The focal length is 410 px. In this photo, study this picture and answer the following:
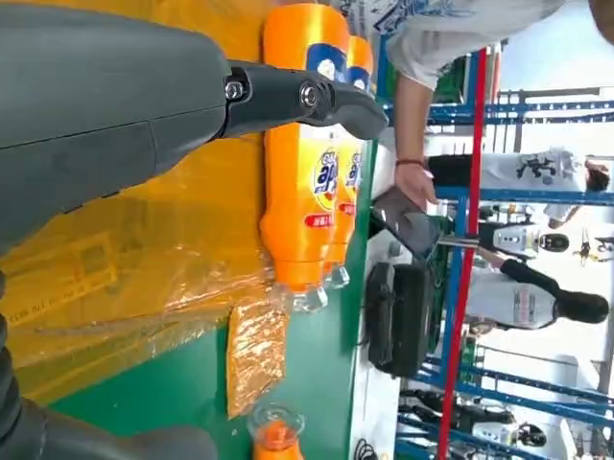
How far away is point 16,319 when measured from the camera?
0.660ft

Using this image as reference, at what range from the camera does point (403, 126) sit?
0.905 m

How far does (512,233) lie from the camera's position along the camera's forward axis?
326.8 centimetres

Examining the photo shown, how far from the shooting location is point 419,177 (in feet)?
3.000

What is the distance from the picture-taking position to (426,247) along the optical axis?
33.14 inches

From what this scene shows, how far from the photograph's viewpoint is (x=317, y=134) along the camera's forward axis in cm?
38.4

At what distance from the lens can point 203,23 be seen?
0.979ft

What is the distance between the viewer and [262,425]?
45.9cm

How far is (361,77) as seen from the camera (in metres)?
0.468
